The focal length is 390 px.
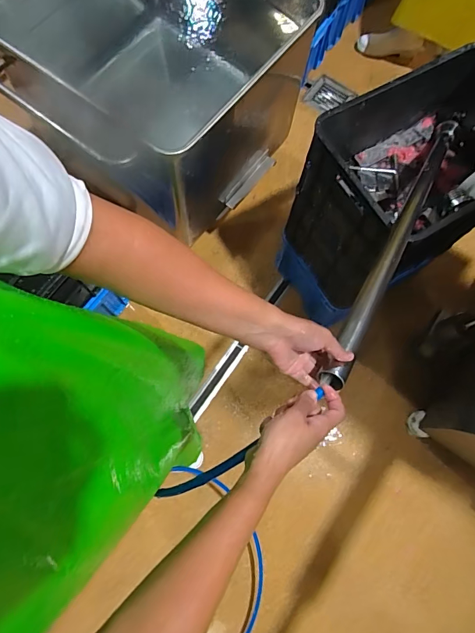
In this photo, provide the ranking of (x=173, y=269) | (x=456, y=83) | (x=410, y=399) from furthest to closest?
1. (x=410, y=399)
2. (x=456, y=83)
3. (x=173, y=269)

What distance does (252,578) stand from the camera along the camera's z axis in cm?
122.0

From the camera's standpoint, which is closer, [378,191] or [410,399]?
[378,191]

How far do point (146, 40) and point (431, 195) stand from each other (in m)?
0.98

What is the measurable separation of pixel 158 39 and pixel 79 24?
0.27 metres

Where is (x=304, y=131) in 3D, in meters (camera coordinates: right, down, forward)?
(0.285, -0.787, 1.637)

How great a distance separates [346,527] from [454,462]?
42.0 centimetres

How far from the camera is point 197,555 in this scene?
33.3 centimetres

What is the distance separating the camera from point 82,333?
1.140ft

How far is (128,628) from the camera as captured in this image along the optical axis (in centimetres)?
29.5

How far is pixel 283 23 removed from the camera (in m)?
1.14

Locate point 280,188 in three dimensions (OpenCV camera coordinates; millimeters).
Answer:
(174, -520, 1569)

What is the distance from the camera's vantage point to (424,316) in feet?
4.42

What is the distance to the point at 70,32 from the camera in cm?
123.1

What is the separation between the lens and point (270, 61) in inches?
36.13

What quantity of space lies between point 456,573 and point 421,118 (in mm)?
1403

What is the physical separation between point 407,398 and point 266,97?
1200 mm

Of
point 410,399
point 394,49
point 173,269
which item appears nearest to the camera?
point 173,269

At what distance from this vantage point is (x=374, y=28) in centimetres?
164.3

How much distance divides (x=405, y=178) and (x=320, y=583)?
1.26 metres

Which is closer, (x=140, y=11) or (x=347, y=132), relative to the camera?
(x=347, y=132)

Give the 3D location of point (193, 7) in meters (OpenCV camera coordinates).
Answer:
(-0.129, -0.907, 1.134)

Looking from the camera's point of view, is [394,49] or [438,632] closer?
[438,632]
